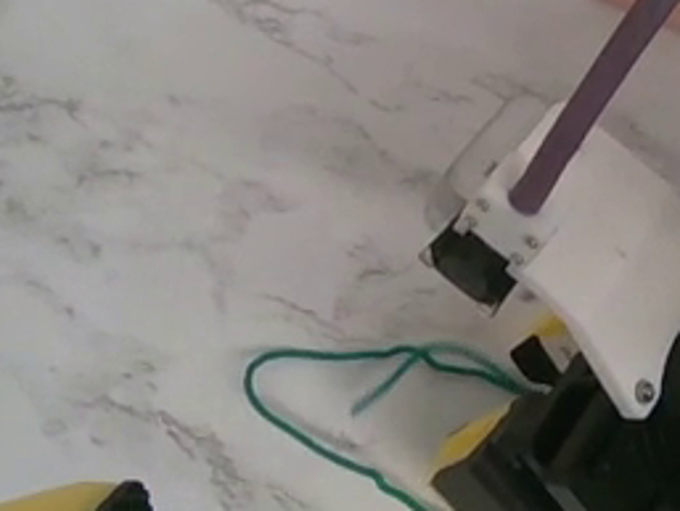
| spatial distance the surface at column 623, row 199 to the surface at column 586, row 125 | 5.7 cm |
| spatial distance the surface at column 668, row 268 to the surface at column 48, row 120 | 22.8 cm |
| spatial distance the surface at column 588, row 454 to the surface at column 342, row 462 | 11.4 cm |
| the surface at column 623, row 199 camera distance | 26.0 cm |
| depth of the surface at column 112, row 51 | 39.3 cm |
| depth excess of the surface at column 668, row 268 over the surface at column 586, row 125 | 5.4 cm |
| the surface at column 48, row 120 distance from viewpoint | 38.0 cm |
| the surface at column 588, row 454 compared to the surface at column 342, row 462, nearer | The surface at column 588, row 454 |
